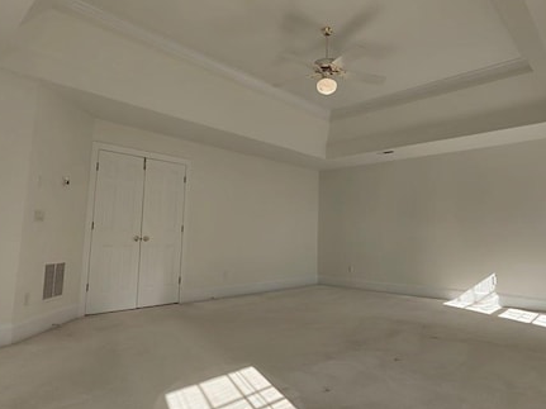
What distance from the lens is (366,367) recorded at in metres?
2.77

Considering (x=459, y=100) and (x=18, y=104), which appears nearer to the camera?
(x=18, y=104)

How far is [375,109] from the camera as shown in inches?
218

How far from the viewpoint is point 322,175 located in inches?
311

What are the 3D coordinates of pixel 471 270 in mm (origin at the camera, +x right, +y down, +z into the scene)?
(3318, 1092, 5438)

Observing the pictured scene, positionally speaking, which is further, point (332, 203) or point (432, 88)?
point (332, 203)

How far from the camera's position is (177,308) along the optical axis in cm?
516

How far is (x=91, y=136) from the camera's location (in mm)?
4814

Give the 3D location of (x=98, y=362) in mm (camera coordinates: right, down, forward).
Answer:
(-1425, 1308, 3019)

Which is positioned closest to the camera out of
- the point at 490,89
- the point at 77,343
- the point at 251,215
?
the point at 77,343

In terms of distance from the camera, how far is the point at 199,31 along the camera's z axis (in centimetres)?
373

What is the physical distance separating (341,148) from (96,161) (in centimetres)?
398

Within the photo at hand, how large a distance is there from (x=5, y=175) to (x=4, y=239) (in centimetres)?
62

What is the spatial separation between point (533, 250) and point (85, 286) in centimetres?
634

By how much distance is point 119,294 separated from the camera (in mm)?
5032

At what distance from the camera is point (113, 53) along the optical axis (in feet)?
13.0

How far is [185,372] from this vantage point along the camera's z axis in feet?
9.13

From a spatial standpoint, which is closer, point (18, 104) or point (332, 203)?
point (18, 104)

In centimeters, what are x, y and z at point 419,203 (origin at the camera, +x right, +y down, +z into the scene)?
(277, -3, 621)

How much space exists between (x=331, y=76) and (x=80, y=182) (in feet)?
11.1

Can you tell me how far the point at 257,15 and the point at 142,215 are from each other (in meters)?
3.27

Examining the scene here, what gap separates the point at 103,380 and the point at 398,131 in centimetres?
514

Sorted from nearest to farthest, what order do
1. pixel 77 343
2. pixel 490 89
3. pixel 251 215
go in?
1. pixel 77 343
2. pixel 490 89
3. pixel 251 215
